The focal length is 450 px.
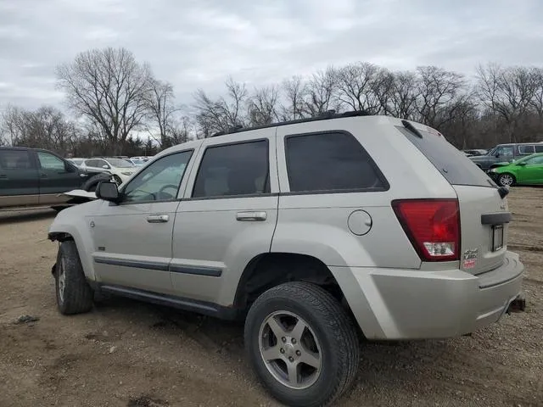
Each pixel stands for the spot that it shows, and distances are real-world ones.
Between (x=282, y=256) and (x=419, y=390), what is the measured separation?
4.19 feet

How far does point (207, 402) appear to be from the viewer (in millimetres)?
2945

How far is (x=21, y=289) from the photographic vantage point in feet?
18.2

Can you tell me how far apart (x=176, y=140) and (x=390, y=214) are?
7507 centimetres

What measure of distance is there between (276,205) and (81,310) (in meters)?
2.78

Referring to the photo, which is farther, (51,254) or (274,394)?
(51,254)

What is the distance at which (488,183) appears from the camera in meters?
3.18

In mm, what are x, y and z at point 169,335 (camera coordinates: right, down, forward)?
(-918, 1184, 4062)

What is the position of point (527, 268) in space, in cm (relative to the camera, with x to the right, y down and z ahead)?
(326, 83, 577)

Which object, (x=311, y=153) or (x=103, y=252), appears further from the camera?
(x=103, y=252)

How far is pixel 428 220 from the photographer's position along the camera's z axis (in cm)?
246

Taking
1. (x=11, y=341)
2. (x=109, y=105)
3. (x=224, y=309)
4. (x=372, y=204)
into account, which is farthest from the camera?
(x=109, y=105)

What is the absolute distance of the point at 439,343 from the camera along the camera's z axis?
146 inches

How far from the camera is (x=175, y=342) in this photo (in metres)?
3.90

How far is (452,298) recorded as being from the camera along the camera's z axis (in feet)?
7.91

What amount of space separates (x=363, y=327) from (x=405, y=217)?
2.21 ft

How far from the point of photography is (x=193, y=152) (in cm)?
378

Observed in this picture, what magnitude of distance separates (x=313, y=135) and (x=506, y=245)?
1.54 metres

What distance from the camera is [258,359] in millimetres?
2990

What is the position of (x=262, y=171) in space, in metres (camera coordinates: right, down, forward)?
(-0.06, -0.23, 3.23)

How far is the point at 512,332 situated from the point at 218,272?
2596 mm

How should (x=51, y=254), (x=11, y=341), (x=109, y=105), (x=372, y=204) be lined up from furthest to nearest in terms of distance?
(x=109, y=105), (x=51, y=254), (x=11, y=341), (x=372, y=204)

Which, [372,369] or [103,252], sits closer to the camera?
[372,369]
